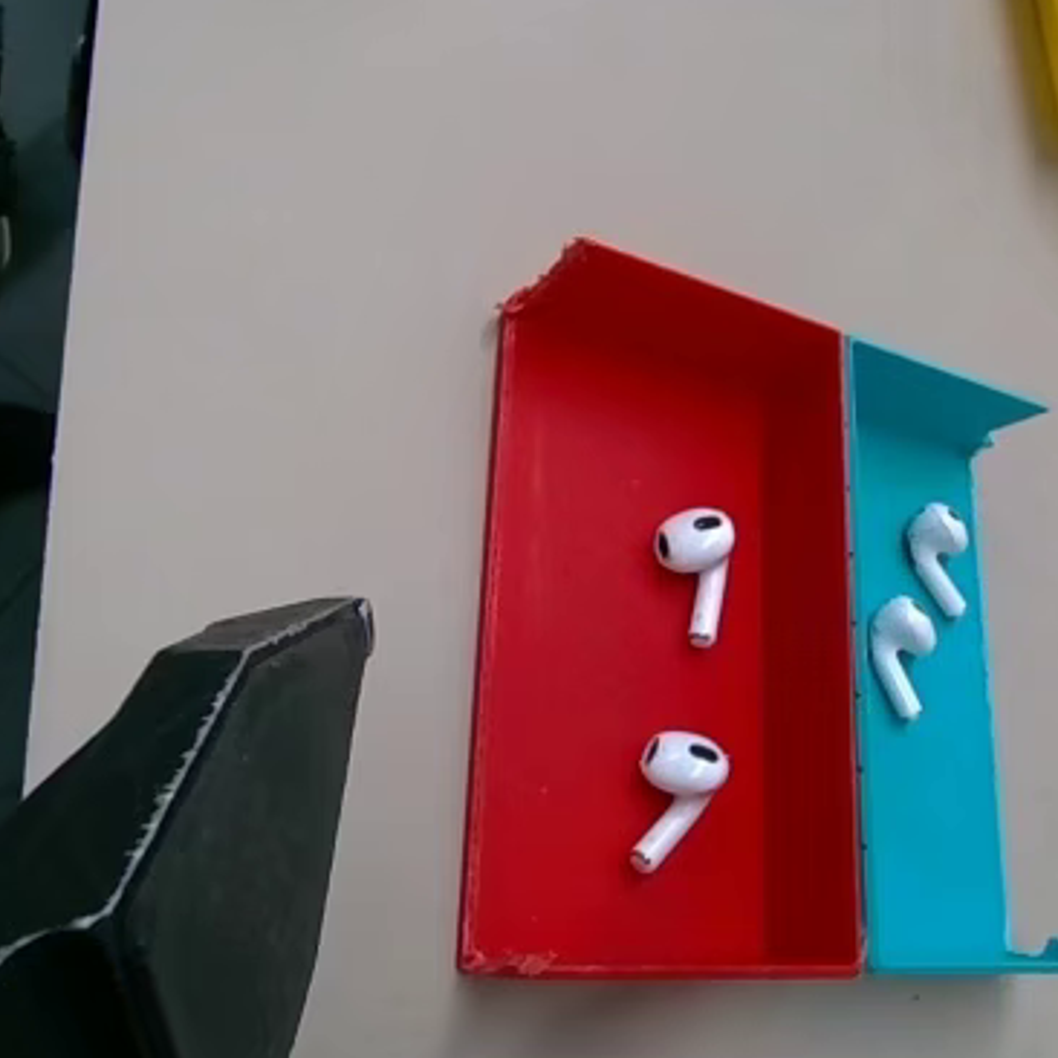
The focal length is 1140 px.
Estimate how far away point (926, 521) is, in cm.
30.3
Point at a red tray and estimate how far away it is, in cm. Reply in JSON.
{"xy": [660, 394], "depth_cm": 27.8}
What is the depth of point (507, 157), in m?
0.277
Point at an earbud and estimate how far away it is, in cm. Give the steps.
Pixel: (680, 764)
Edges: (676, 848), (687, 733)
Size in pixels = sqrt((687 - 676)^2 + (848 - 733)^2) = 116 px
True size: about 2.4 cm
Depth = focal length * true size / size in pixels = 1140 * 2.4 / 116 = 23.6 cm
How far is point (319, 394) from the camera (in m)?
0.234
